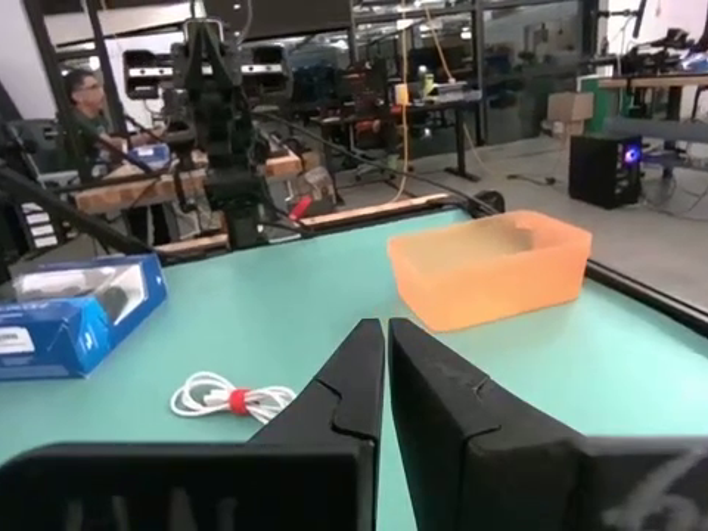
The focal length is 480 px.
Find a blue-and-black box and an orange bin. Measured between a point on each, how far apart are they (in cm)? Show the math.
Blue-and-black box: at (42, 325), depth ≈ 45.0 cm
Orange bin: at (490, 266), depth ≈ 44.8 cm
Difference across the image ≈ 42.9 cm
Depth difference = 45.0 − 44.8 = 0.2 cm
Distance = √(difference across the image² + depth difference²) = √(42.9² + 0.2²) = 42.9 cm
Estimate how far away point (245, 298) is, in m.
0.602
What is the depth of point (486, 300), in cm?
45.9
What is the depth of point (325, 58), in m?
4.470
